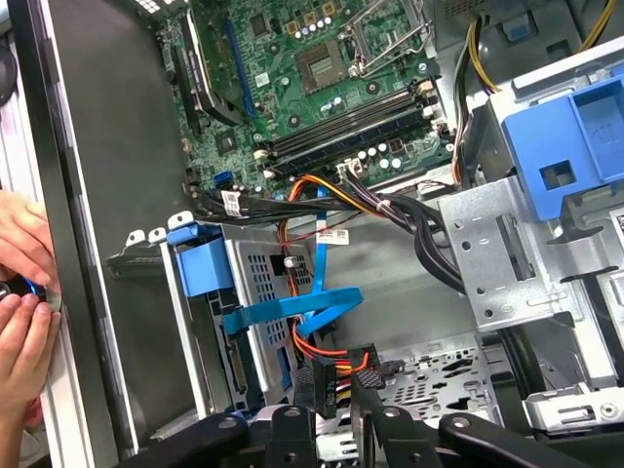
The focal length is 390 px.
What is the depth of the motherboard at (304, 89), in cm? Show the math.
Real size ~ 25.8 cm
Endpoints: (177, 107), (438, 71)
Size in pixels = sqrt((438 - 177)**2 + (107 - 71)**2) = 263 px
Depth = focal length * real size / size in pixels = 390 * 25.8 / 263 = 38.3 cm
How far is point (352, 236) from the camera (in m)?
0.35
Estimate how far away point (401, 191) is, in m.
0.33
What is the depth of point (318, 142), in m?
0.34
